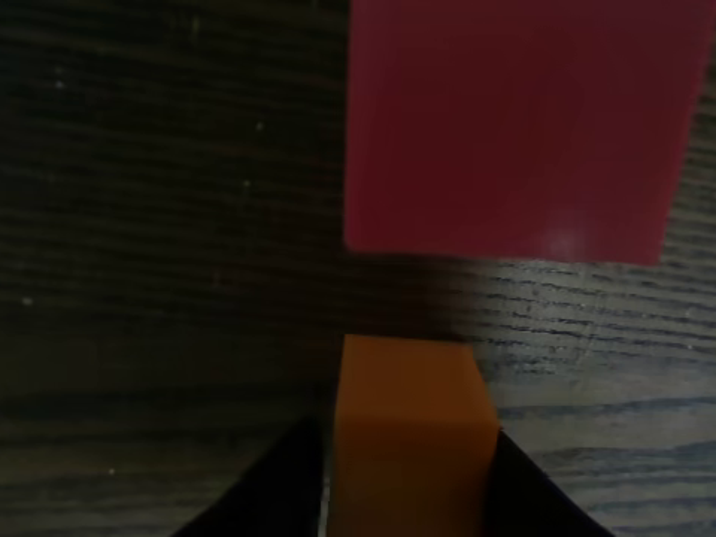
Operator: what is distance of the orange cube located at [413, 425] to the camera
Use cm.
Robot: 7.2 cm
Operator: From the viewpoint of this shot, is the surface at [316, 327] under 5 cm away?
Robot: no
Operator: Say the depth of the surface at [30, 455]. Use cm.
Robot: 10.8 cm
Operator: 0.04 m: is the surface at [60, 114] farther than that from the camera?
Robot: yes
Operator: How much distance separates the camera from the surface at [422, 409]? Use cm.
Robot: 7.5 cm
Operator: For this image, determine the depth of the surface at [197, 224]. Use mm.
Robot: 91 mm
